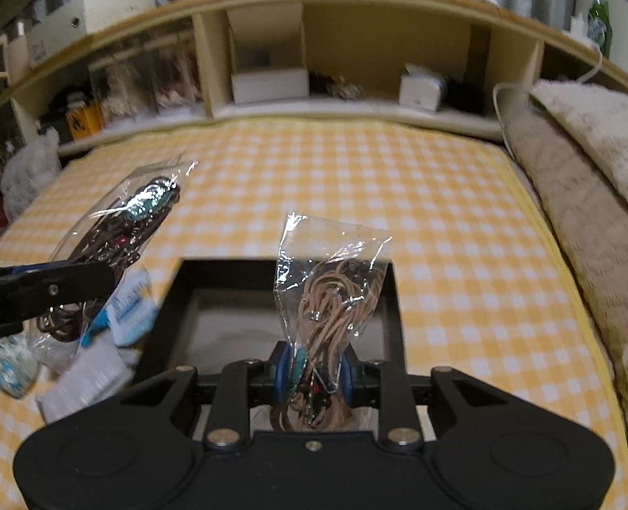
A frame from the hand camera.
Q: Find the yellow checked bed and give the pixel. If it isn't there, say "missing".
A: <351, 184>
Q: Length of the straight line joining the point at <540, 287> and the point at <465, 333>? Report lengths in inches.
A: 5.6
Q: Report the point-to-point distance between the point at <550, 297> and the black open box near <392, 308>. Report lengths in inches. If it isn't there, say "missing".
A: 9.3
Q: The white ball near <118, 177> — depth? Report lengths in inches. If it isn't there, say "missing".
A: missing
